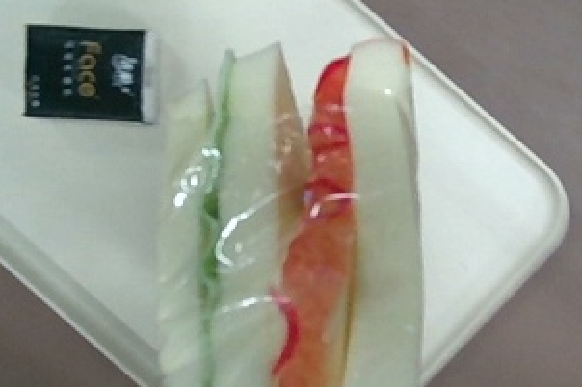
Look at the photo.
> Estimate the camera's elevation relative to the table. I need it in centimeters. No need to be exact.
The lens's height over the table is 45 cm.
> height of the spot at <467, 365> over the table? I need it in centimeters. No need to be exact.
The spot at <467, 365> is 0 cm above the table.
